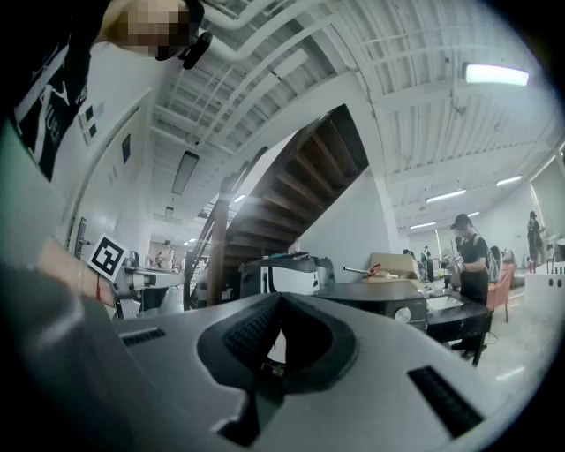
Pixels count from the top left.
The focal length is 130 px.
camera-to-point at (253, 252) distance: 7.2ft.
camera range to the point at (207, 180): 8.0ft.
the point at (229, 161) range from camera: 6.2ft.
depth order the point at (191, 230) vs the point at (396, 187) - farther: The point at (191, 230).
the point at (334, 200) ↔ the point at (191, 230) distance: 17.4ft.
